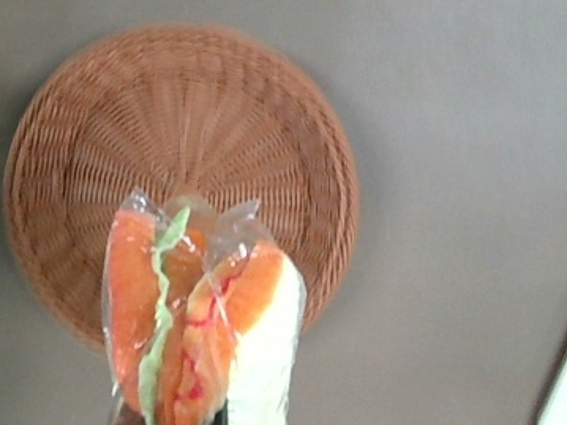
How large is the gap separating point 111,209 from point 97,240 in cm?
3.3

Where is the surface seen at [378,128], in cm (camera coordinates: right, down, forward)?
(8.3, -7.5, 54.4)

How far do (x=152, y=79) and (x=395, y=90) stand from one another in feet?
0.69

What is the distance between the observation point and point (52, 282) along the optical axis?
525 millimetres

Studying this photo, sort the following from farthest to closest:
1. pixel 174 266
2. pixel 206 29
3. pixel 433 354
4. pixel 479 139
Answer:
pixel 433 354 → pixel 479 139 → pixel 206 29 → pixel 174 266

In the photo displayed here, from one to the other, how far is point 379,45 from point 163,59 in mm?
186

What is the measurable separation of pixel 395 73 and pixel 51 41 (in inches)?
11.87

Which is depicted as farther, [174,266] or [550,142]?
[550,142]

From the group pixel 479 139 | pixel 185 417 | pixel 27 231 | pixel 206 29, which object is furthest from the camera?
pixel 479 139

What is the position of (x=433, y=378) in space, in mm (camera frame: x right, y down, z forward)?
(143, 158, 603)

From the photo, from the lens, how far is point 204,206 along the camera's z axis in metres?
0.19

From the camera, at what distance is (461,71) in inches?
21.05

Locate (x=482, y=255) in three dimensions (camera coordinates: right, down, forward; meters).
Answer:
(0.183, 0.039, 0.575)

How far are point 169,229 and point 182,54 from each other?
341mm

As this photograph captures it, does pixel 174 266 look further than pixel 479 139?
No

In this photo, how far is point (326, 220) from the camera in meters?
0.52

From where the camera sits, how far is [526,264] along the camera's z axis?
0.58m

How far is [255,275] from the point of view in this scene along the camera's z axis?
0.16 m

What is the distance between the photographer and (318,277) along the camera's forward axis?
1.713 ft

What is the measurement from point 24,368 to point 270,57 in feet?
1.25

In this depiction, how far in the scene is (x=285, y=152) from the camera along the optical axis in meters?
0.53

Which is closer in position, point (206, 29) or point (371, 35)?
point (206, 29)

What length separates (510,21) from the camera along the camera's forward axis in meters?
0.53
